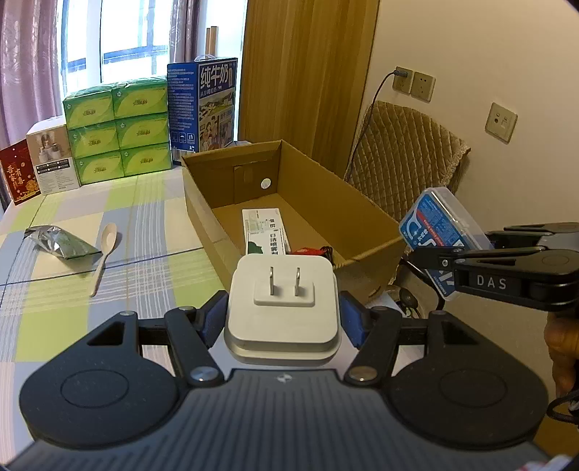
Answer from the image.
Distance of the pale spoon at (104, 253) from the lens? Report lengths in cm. 40.7 cm
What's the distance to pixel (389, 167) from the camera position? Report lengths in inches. 33.8 in
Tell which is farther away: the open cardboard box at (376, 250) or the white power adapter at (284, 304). the open cardboard box
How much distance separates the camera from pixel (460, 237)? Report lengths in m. 0.174 m
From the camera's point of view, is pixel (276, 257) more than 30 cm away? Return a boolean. false
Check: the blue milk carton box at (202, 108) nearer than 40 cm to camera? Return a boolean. false
